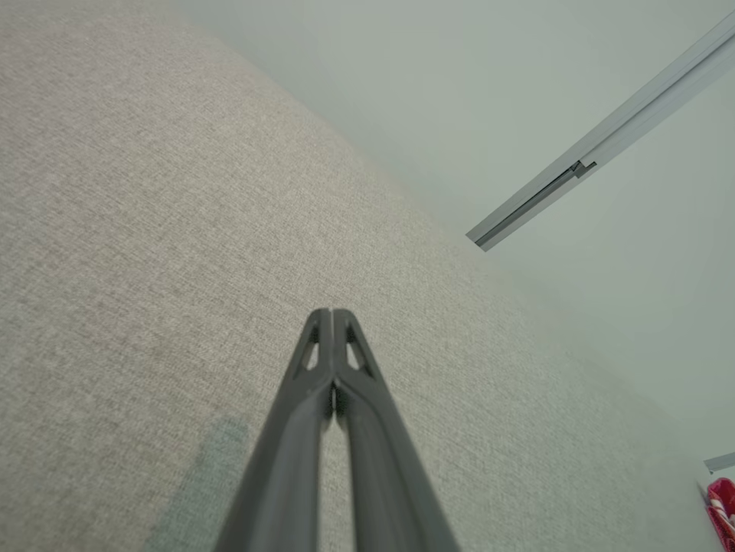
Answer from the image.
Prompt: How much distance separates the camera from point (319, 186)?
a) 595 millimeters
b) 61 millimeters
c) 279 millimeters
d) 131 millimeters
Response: c)

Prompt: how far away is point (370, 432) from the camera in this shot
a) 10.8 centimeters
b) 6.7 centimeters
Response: b)

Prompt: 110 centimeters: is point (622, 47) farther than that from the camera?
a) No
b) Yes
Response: a)

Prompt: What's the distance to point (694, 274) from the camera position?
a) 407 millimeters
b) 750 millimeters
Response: b)

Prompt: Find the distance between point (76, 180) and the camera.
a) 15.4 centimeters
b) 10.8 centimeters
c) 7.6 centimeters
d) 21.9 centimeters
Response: a)

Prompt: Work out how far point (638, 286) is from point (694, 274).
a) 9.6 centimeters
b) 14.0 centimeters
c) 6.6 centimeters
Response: a)

